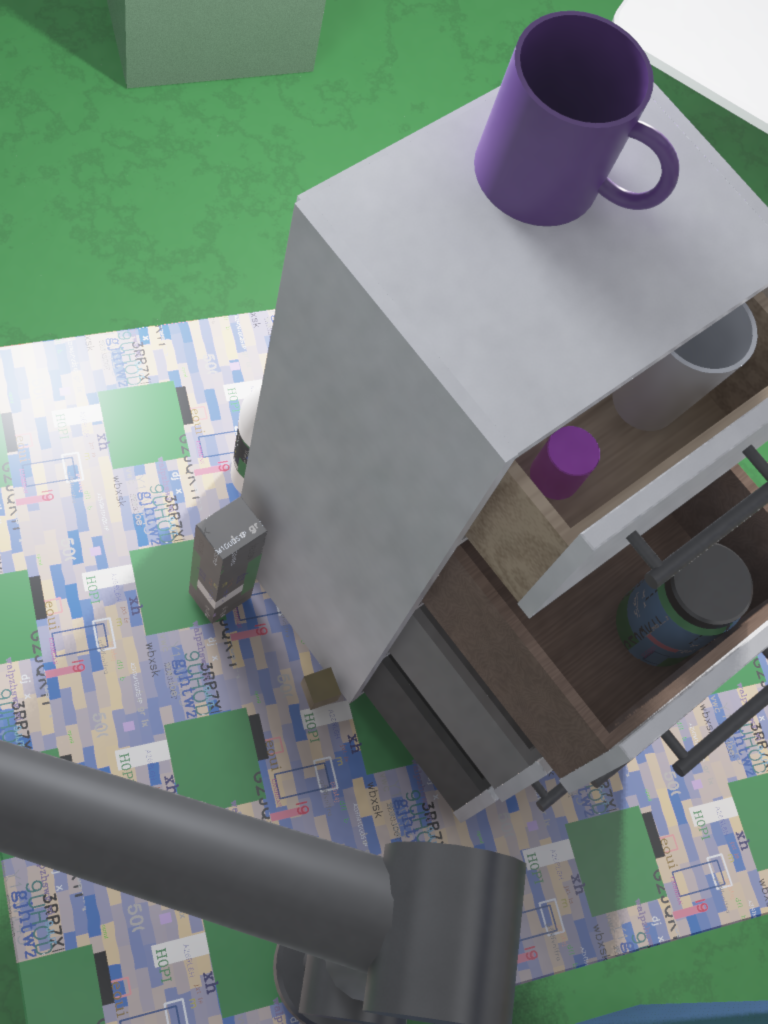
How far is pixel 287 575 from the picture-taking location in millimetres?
1163

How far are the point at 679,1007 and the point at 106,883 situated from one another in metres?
1.231

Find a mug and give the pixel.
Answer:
[555, 149]

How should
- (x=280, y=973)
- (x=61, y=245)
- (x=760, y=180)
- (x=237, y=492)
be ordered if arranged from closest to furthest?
1. (x=280, y=973)
2. (x=237, y=492)
3. (x=61, y=245)
4. (x=760, y=180)

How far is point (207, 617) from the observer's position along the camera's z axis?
4.047 feet

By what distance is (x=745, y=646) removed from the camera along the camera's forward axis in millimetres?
852

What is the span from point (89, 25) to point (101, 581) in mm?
1604

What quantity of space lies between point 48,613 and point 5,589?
0.047 metres

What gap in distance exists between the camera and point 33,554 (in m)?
1.229

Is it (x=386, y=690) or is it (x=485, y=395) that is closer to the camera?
(x=485, y=395)

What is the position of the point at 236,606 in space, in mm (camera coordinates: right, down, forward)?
(-143, 91, 1240)

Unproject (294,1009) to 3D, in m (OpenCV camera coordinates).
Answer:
(-0.076, 0.423, 1.090)

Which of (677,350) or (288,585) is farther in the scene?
(288,585)

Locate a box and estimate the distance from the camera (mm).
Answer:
[226,559], 1068 mm

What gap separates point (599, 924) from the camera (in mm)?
1193

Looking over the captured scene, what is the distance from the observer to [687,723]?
50.42 inches

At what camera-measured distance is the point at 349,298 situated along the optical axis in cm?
74.5

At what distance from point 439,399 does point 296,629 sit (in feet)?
1.834

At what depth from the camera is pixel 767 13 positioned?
7.005ft
